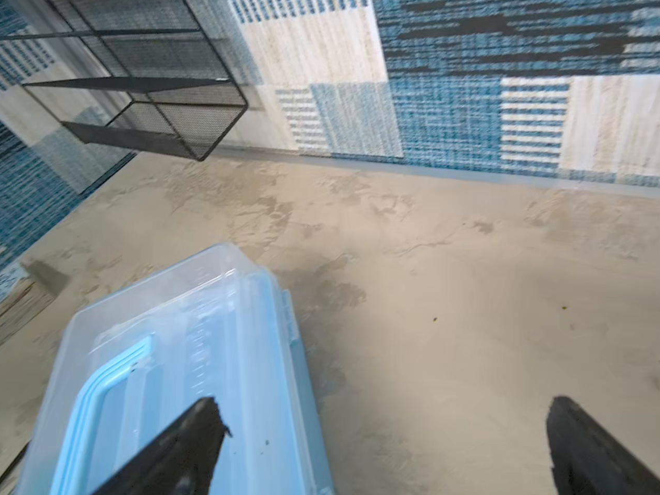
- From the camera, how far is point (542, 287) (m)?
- 0.31 metres
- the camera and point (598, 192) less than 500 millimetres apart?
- Yep
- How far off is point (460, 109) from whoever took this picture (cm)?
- 41 centimetres
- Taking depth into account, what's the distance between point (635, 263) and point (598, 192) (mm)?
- 90 millimetres
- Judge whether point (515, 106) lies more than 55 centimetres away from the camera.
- Nope
